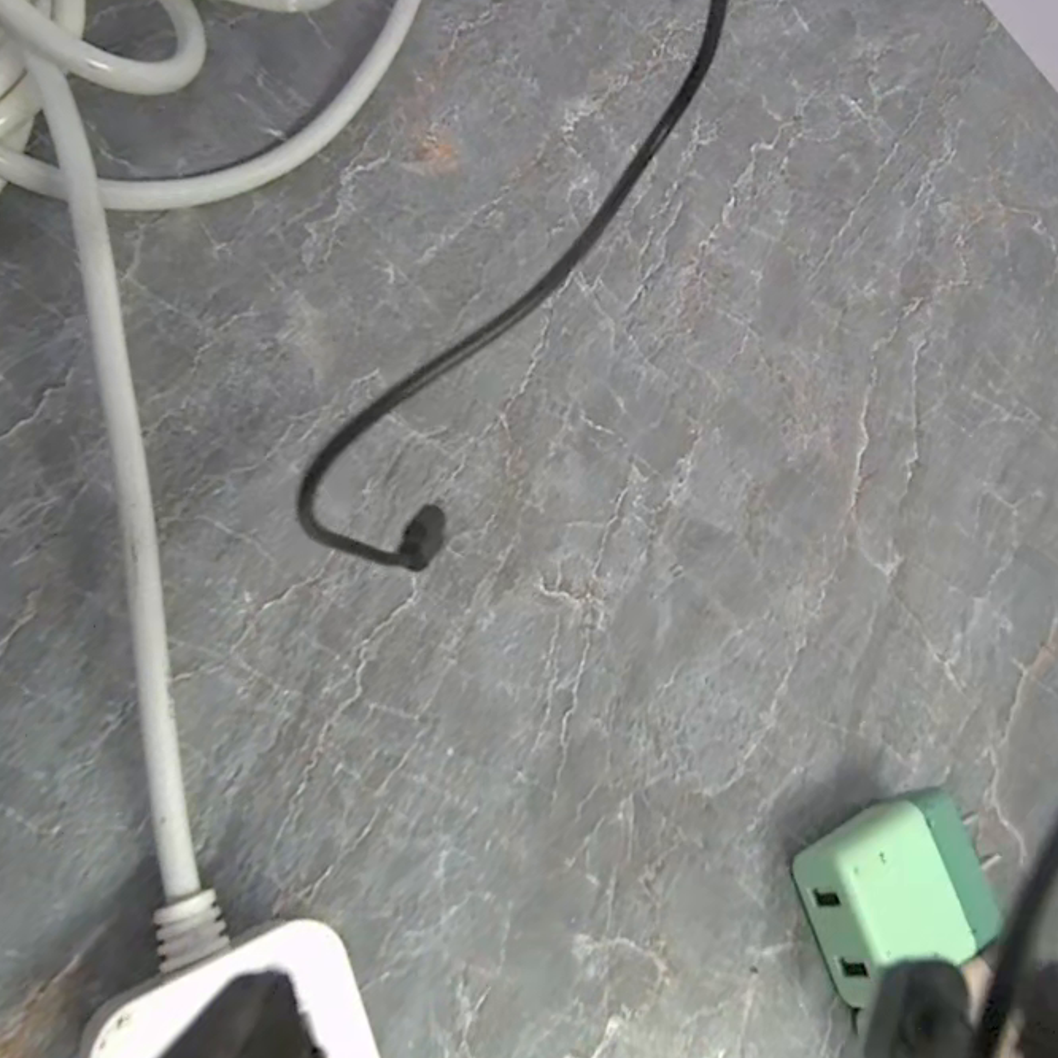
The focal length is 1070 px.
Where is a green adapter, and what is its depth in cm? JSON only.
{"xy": [888, 877], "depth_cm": 28.8}
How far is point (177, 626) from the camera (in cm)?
25.4
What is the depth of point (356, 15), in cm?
34.5
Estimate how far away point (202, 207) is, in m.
0.296
